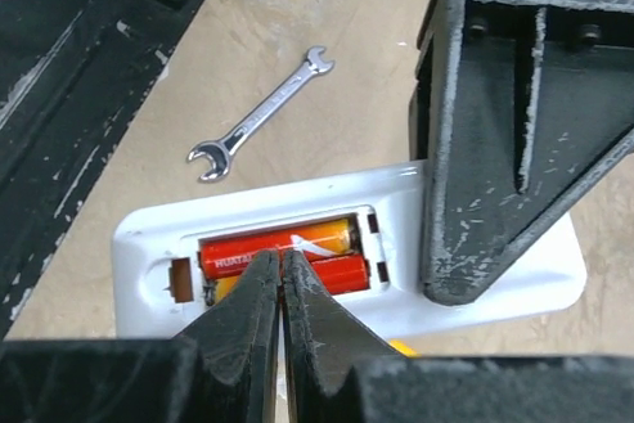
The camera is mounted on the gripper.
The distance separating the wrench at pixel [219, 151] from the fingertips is 19.7 cm.
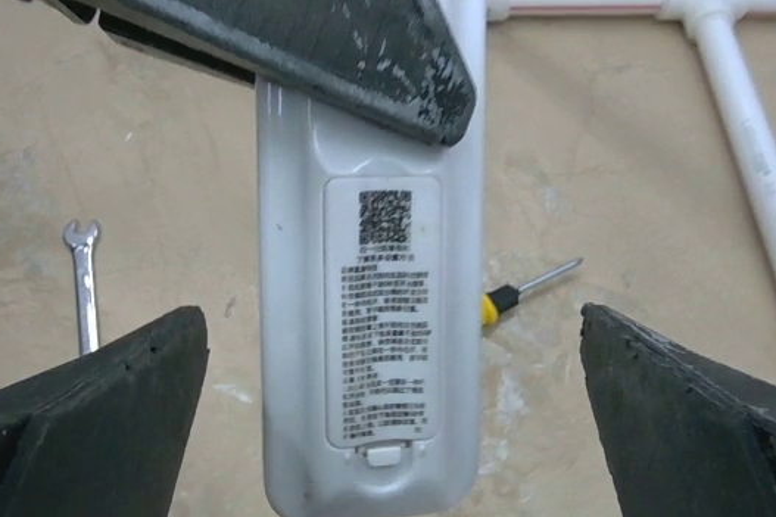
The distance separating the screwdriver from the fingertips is 22.7 cm.
